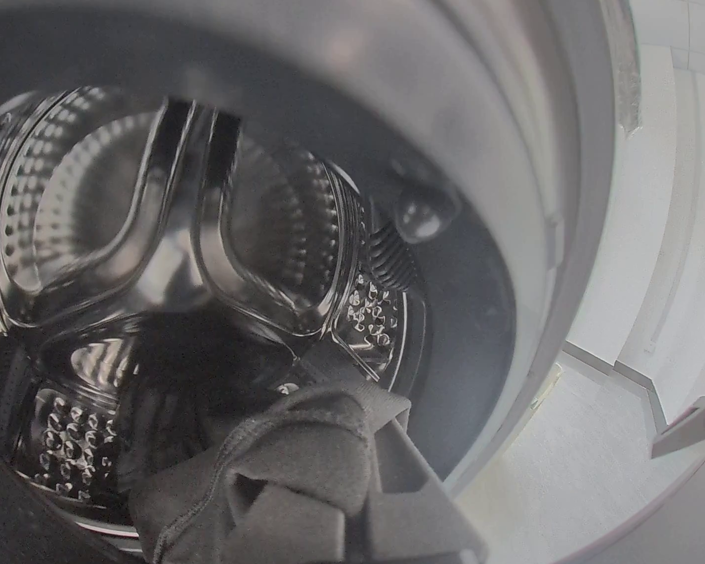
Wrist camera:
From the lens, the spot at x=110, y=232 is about 20.1 centimetres away.
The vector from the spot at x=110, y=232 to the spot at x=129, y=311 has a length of 8.8 centimetres.
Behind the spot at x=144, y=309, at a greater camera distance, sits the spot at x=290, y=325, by 13.5 centimetres.
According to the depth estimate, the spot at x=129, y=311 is 22.8 centimetres from the camera.
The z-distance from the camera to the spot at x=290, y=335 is 37.6 centimetres.
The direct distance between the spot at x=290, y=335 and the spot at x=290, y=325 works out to 1.7 centimetres.
